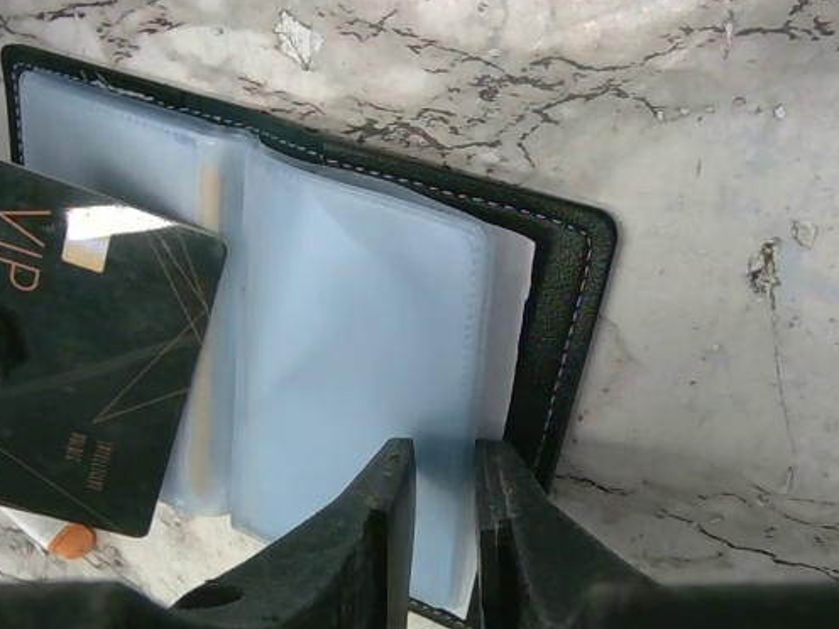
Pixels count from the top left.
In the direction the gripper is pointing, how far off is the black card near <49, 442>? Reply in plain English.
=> About 14 millimetres along the axis.
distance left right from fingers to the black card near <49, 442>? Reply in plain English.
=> 93 millimetres left.
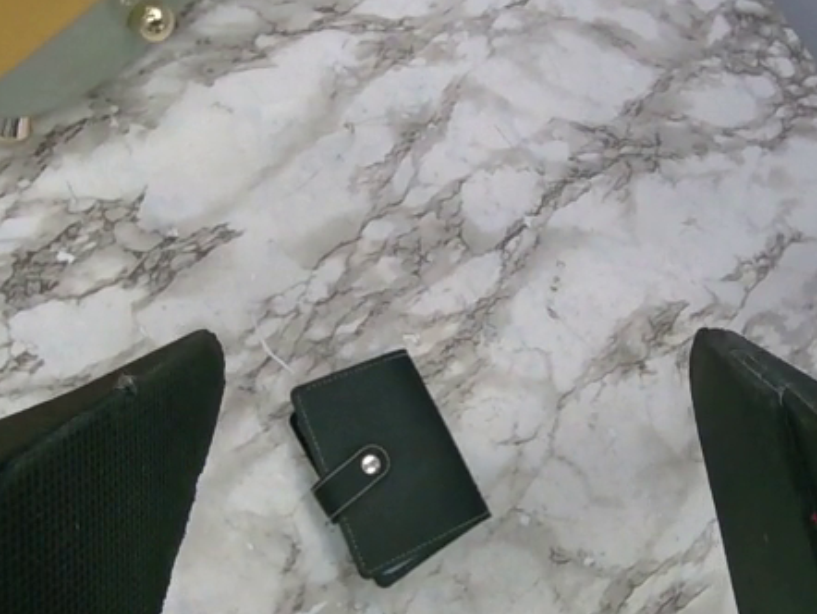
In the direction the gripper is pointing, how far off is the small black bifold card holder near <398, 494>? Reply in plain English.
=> About 89 millimetres along the axis.
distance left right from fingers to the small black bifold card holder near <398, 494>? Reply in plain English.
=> 43 millimetres left.
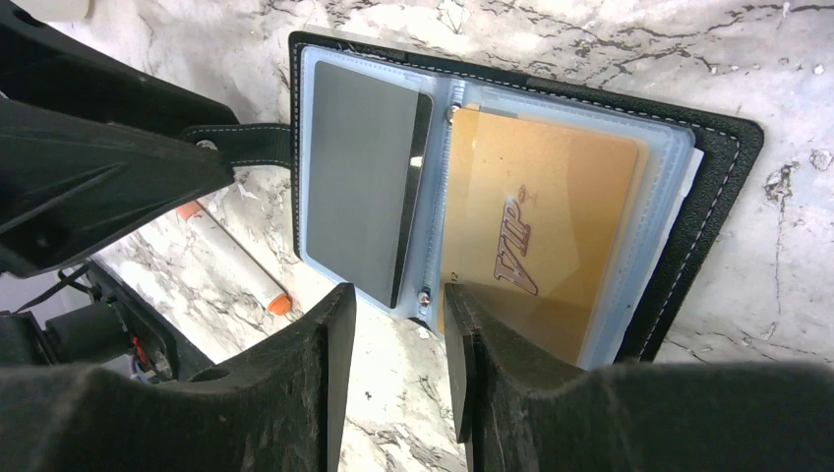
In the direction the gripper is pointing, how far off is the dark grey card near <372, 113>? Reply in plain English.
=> About 46 millimetres along the axis.
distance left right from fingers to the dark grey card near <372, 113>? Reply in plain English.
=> 9 millimetres left.
